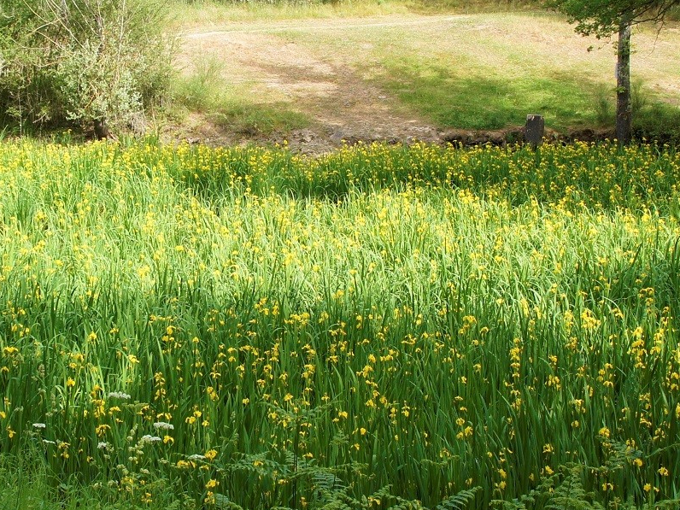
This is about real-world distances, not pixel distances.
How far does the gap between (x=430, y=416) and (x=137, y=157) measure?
29.9ft

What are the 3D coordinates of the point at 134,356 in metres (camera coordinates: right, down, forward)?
(-1.13, 0.56, 5.26)

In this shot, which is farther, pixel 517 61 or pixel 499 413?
pixel 517 61

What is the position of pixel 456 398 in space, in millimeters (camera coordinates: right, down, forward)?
(602, 735, 4784)

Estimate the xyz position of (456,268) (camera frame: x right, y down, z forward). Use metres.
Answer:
(0.87, 0.10, 6.90)

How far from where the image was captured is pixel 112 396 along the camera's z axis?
473 centimetres

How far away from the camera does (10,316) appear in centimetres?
614

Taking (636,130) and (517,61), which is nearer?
(636,130)

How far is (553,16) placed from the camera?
1203 inches

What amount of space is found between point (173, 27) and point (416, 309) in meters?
17.3

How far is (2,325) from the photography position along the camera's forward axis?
6179 mm

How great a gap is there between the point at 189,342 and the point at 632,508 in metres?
3.17

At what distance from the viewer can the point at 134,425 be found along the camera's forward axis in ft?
15.9

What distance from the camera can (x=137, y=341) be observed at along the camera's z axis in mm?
5713

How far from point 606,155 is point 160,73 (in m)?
10.5

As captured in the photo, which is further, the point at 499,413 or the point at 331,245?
the point at 331,245

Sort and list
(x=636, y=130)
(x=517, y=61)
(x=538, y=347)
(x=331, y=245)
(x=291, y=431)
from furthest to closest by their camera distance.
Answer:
(x=517, y=61) > (x=636, y=130) > (x=331, y=245) > (x=538, y=347) > (x=291, y=431)

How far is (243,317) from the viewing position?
613 cm

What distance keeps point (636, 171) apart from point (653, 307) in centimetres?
571

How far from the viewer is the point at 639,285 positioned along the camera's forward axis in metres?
6.35

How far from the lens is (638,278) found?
6.51 m

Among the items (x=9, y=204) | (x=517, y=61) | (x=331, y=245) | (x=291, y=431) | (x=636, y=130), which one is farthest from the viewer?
(x=517, y=61)

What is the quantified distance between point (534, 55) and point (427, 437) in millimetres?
22238
